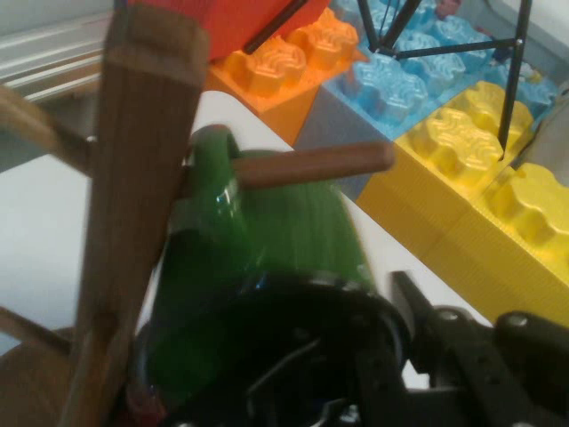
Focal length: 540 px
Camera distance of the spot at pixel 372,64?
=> 87.2 cm.
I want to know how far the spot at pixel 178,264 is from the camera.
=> 15.1 cm.
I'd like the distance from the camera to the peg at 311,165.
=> 14.6 cm.
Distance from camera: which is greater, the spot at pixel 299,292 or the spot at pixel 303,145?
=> The spot at pixel 303,145.
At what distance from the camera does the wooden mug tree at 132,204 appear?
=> 14.7 cm.
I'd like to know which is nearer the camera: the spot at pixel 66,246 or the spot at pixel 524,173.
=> The spot at pixel 66,246.
